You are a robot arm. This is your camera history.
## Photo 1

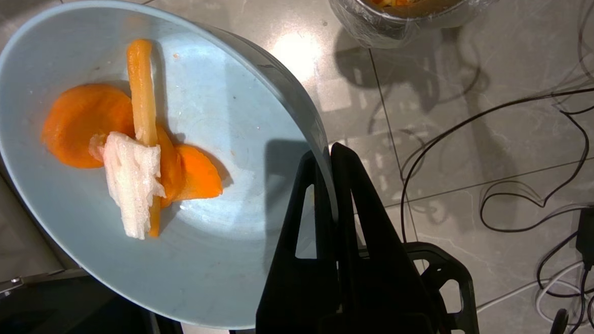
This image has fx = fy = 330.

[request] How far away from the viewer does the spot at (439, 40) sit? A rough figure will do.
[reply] 66 centimetres.
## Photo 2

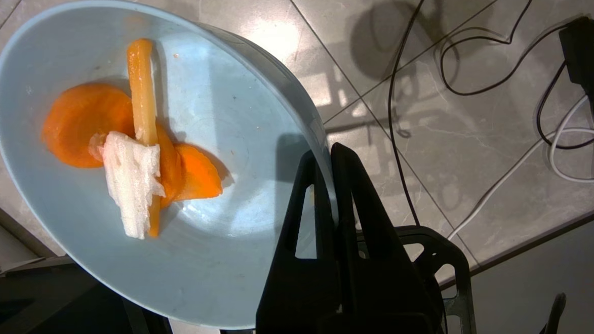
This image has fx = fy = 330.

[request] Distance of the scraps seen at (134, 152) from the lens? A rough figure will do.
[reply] 12 centimetres.
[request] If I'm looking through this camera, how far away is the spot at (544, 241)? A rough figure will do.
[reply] 79 centimetres.
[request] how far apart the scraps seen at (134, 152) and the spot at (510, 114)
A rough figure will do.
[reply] 78 centimetres.
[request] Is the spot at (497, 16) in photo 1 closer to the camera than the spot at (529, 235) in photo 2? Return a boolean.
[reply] True
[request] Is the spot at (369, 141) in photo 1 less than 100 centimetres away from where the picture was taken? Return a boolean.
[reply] True
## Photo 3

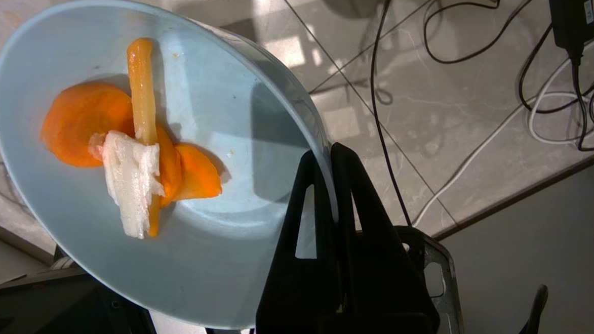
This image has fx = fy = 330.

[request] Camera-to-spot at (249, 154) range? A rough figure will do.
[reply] 15 centimetres.
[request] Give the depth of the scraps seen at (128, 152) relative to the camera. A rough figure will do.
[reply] 12 centimetres.
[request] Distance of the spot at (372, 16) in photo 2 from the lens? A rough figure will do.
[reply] 65 centimetres.
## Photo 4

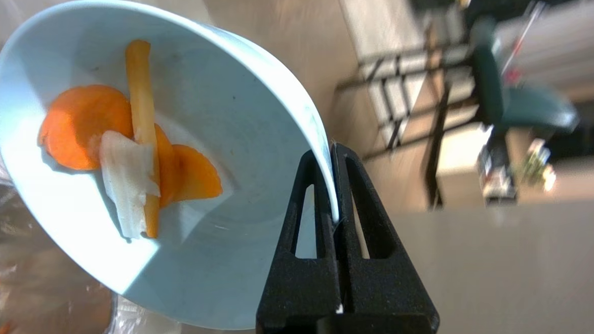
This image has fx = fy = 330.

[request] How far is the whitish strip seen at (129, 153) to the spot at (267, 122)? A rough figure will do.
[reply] 5 centimetres.
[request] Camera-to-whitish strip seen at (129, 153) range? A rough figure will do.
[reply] 12 centimetres.
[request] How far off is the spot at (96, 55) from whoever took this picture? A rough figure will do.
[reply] 11 centimetres.
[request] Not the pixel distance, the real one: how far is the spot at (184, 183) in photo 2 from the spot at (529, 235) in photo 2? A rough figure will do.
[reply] 93 centimetres.
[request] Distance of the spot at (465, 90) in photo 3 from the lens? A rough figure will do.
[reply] 68 centimetres.
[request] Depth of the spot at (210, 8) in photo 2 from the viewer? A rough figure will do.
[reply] 67 centimetres.
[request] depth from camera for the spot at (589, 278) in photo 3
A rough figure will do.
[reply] 62 centimetres.
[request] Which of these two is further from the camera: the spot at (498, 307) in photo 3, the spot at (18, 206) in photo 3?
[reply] The spot at (18, 206) in photo 3.
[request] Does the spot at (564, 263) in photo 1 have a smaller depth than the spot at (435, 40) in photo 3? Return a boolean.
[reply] False
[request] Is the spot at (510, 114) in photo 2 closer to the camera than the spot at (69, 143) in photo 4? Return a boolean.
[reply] False
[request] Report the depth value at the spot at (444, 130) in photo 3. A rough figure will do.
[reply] 74 centimetres.
